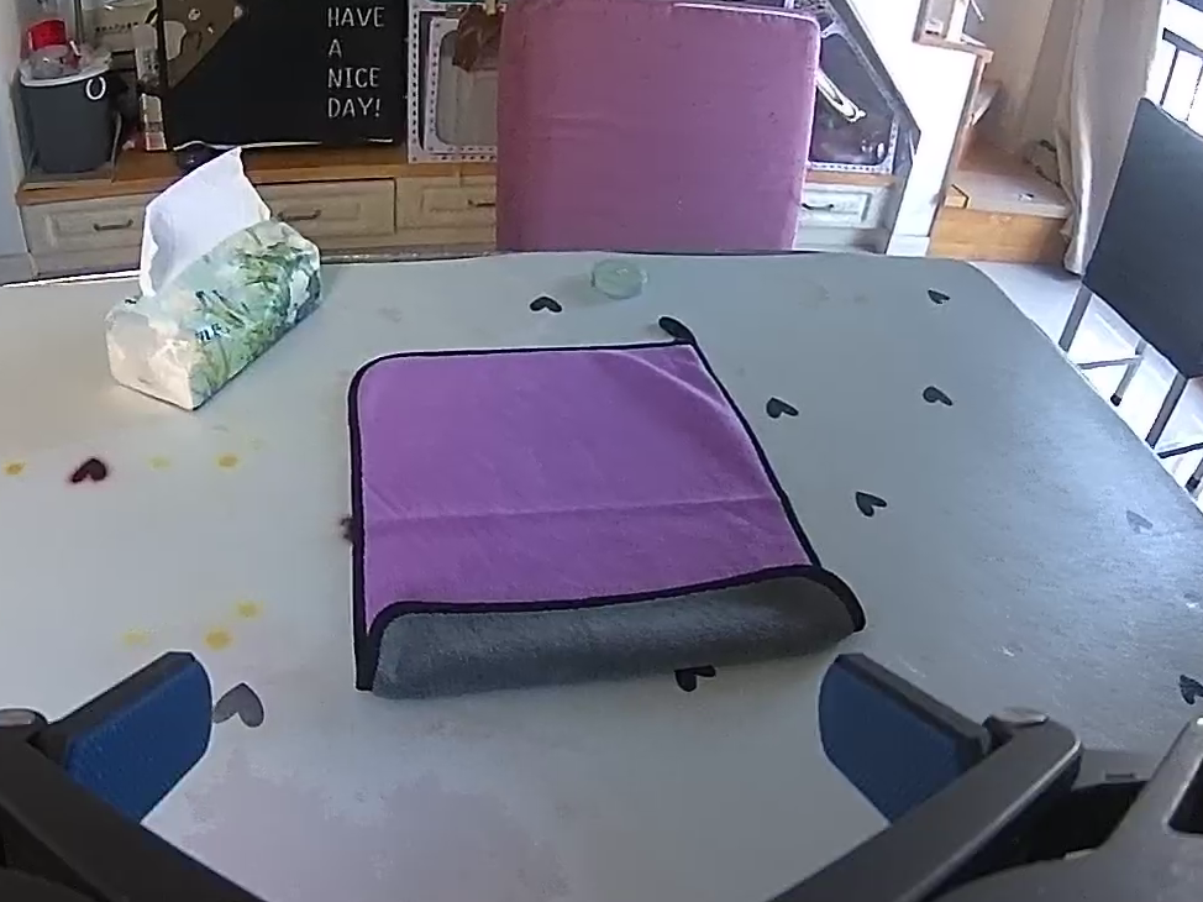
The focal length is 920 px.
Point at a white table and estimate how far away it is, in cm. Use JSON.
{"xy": [25, 535], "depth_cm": 54.6}
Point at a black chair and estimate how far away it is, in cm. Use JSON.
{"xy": [1180, 263], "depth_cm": 149.5}
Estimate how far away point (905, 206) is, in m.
2.51
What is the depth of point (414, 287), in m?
0.81
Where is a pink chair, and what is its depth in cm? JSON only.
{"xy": [655, 127], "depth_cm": 197.9}
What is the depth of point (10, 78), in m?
1.92
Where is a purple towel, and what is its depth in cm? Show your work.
Location: (568, 473)
Endpoints: (347, 532), (791, 506)
Apparent size = √((791 - 347)² + (532 - 506)²) = 445 px
Actual size ≈ 29.9 cm
Distance = focal length × actual size / apparent size = 920 × 29.9 / 445 = 61.8 cm
